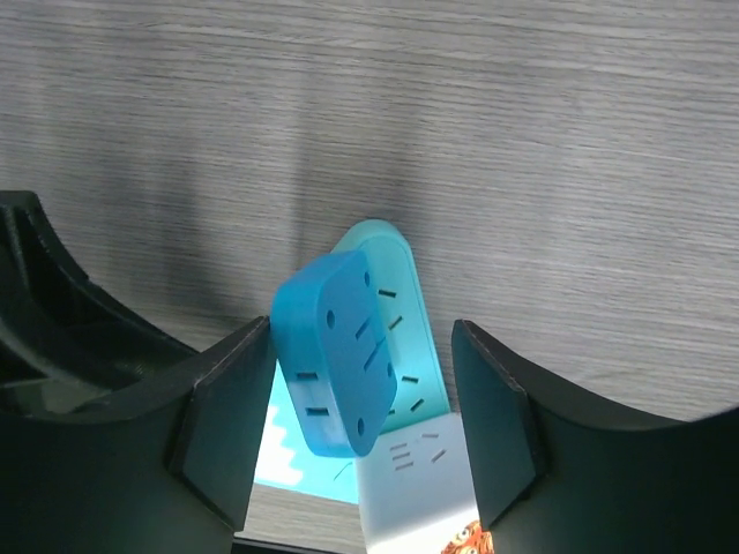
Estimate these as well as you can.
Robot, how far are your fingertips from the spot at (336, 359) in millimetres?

13 mm

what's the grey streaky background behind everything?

a wood-grain surface

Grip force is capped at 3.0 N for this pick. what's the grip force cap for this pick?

3.0 N

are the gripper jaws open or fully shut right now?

They're open, with a gap between them.

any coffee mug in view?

no, no mug

